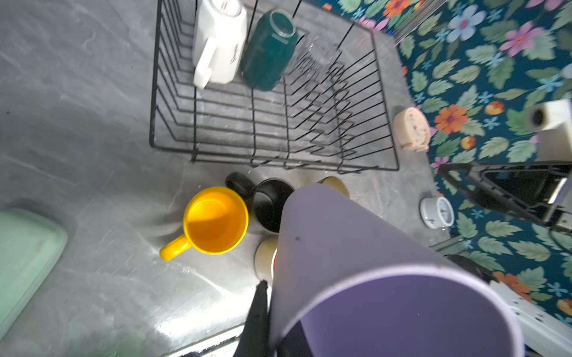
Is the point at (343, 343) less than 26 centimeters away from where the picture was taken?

Yes

